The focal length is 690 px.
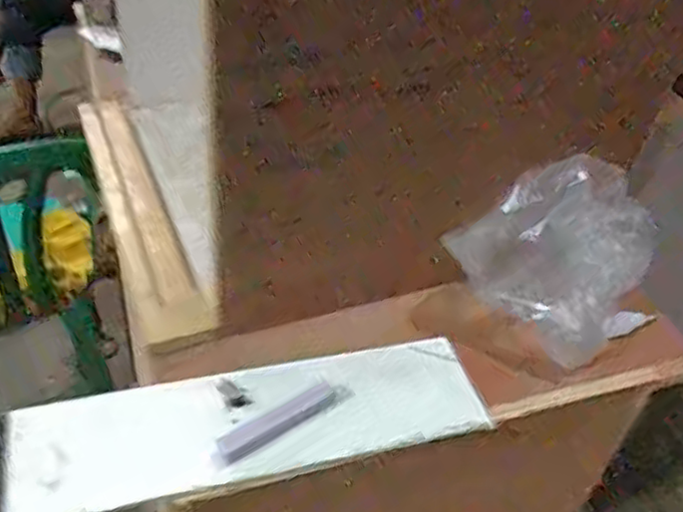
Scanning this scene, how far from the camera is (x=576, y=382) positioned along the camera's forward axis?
2.399 feet

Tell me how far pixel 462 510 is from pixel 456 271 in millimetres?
255

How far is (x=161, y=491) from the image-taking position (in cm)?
59.3

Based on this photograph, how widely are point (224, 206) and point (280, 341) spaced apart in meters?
0.172

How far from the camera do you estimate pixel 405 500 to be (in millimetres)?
629

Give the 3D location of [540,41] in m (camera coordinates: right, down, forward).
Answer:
(0.189, -0.204, 0.650)

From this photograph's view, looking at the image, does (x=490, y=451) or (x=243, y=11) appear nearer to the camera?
(x=243, y=11)

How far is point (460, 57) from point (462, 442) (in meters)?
0.366

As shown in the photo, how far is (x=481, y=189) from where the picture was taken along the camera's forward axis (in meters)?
0.730

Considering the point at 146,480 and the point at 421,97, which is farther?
the point at 421,97

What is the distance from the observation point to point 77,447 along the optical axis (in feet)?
2.020

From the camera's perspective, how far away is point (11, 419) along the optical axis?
0.630 m

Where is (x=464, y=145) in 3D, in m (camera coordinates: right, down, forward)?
(0.125, -0.113, 0.702)

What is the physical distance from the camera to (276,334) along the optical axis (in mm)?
765

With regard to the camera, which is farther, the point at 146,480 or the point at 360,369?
the point at 360,369

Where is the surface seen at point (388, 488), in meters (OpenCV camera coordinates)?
(0.043, 0.213, 0.629)

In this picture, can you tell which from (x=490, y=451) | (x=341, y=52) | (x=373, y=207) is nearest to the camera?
(x=341, y=52)

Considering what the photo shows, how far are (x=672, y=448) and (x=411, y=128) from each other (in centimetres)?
40.2

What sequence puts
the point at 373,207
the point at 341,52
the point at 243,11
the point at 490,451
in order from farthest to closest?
the point at 373,207
the point at 490,451
the point at 341,52
the point at 243,11

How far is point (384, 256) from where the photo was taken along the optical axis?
0.759 meters

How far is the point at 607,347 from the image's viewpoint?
2.477 ft

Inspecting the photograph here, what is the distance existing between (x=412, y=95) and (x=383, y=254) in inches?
7.24

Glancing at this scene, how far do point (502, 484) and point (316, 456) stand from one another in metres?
0.178
